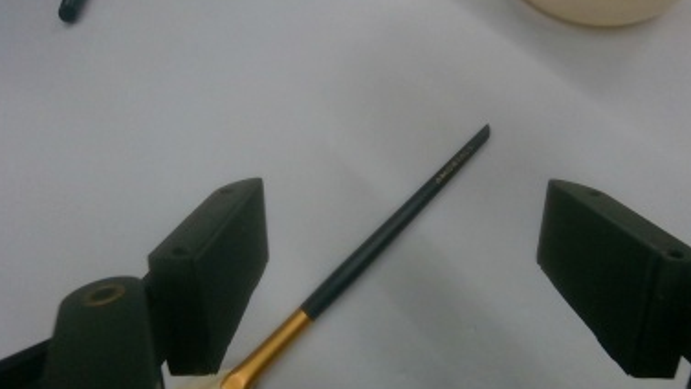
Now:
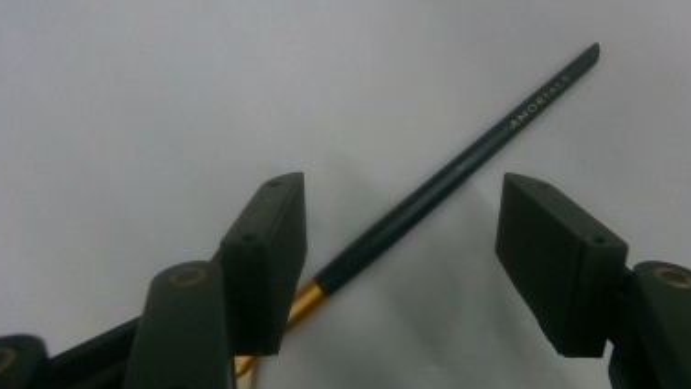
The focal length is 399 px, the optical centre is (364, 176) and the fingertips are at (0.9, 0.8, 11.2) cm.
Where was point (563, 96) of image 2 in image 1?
[470, 160]
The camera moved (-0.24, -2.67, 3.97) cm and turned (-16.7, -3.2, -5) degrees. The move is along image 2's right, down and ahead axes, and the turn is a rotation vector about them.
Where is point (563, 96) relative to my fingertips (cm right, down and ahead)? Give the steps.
Match in image 1: (470, 160)
Lens distortion: small
Without the rotation = (470, 160) rotated by (16.7, 3.2, 5) degrees = (507, 49)
Parallax in x = 507 - 563 = -56 px
Pixels from centre = 507 - 364 = 143 px
Depth = (focal length · move right - pixels from centre · move ahead) / parallax = (399 · (-0.24) - 143 · 3.97) / (-56) = (-95.76 - 567.71) / (-56) = -663.47 / (-56) = 11.8 cm
Right of the camera = (x - centre x) · depth / focal length = (563 - 364) · 11.8 / 399 = 5.9 cm
Down from the camera = (y - centre y) · depth / focal length = (96 - 176) · 11.8 / 399 = -2.4 cm
From the fingertips = (right, down, depth) - fingertips = (5.9, -2.4, 11.8) - (0.9, 0.8, 11.2) = (5.0, -3.2, 0.6) cm
Would closing now pinch that exact spot? no
